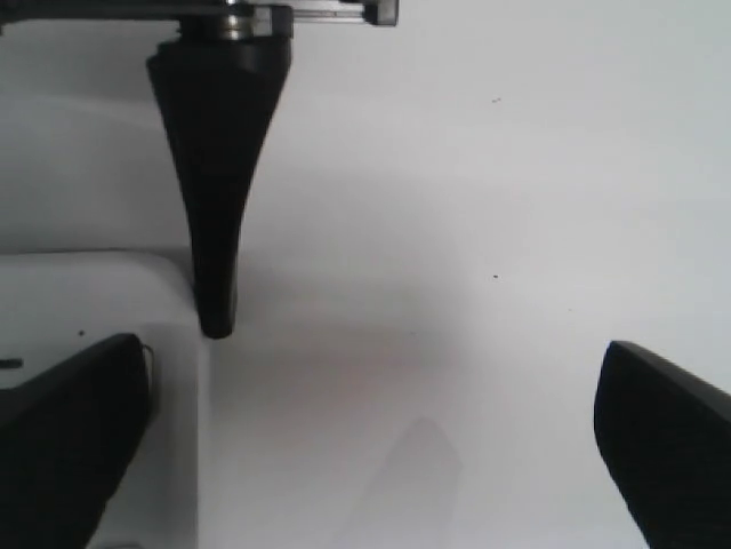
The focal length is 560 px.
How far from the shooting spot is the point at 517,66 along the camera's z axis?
0.701ft

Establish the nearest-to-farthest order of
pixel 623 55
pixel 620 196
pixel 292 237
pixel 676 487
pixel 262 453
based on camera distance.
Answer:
1. pixel 676 487
2. pixel 262 453
3. pixel 292 237
4. pixel 620 196
5. pixel 623 55

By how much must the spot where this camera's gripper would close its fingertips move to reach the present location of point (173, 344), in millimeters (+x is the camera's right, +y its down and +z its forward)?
(-47, -12, 15)

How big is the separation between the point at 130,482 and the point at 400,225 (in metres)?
0.105

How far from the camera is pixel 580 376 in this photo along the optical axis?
179 millimetres

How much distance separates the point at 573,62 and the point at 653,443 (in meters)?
0.162

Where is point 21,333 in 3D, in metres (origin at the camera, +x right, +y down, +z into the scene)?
(-0.079, 0.019, 0.131)

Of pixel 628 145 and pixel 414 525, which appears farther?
pixel 628 145

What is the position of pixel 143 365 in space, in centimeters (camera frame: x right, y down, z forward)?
(-4.8, 2.4, 12.2)

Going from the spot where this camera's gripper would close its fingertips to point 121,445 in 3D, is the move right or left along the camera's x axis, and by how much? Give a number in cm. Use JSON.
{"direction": "left", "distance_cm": 4.9}

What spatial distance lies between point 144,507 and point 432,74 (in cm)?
16.2

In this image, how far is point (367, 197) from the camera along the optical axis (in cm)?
18.6

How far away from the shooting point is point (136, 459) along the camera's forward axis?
0.125m

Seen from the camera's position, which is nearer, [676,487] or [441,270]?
[676,487]

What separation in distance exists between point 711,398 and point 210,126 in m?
0.097

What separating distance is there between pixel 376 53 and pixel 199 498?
15.4cm

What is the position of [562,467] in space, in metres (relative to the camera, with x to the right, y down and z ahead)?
(0.059, 0.064, 0.170)

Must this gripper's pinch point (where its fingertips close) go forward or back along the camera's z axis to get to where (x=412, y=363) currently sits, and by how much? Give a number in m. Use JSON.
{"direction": "forward", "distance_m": 0.052}

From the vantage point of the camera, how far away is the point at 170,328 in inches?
5.36

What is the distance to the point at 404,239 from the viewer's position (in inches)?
7.24

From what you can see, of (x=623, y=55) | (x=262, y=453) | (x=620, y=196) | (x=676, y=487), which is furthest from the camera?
(x=623, y=55)

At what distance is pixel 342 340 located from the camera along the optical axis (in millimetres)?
170

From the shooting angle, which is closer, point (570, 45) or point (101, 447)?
point (101, 447)

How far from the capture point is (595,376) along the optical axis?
0.180m

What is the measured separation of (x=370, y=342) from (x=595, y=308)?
0.252 ft

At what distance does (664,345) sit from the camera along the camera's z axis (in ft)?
0.614

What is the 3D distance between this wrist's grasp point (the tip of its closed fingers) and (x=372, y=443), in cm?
4.8
